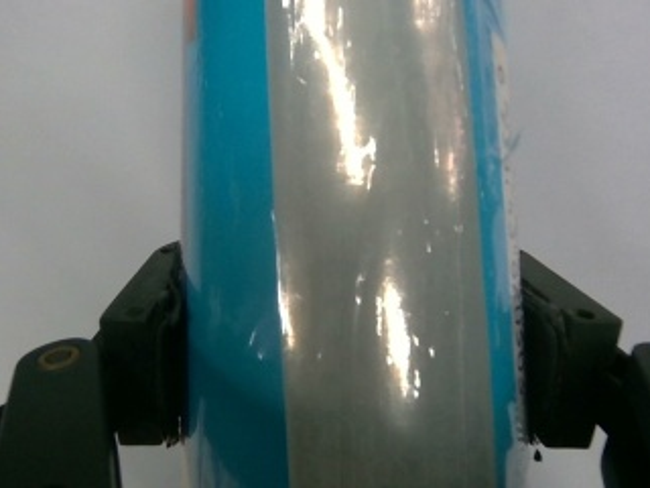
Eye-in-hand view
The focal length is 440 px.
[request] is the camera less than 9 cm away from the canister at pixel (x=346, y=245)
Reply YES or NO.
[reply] YES.
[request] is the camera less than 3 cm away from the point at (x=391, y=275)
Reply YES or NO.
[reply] NO.
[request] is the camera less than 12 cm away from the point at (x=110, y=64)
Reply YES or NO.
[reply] NO.
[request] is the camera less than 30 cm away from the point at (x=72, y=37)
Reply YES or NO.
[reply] YES.
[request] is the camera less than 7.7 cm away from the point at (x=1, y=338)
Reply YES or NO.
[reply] NO.
